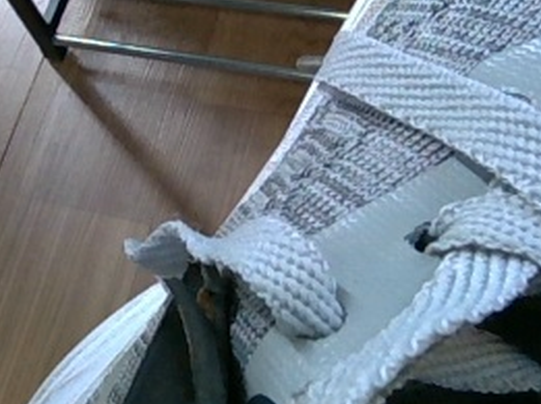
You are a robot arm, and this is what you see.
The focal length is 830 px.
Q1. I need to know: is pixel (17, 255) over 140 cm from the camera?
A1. no

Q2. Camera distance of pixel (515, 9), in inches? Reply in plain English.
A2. Looking through the camera, pixel (515, 9) is about 4 in away.

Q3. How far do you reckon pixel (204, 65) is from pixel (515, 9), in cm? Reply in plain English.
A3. Going straight from pixel (204, 65) to pixel (515, 9) covers 64 cm.

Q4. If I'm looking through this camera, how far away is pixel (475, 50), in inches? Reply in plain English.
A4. From where the picture was taken, pixel (475, 50) is about 4 in away.

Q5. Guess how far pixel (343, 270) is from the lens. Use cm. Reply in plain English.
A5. In camera coordinates, pixel (343, 270) has a depth of 8 cm.

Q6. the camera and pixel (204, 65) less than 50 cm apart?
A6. no

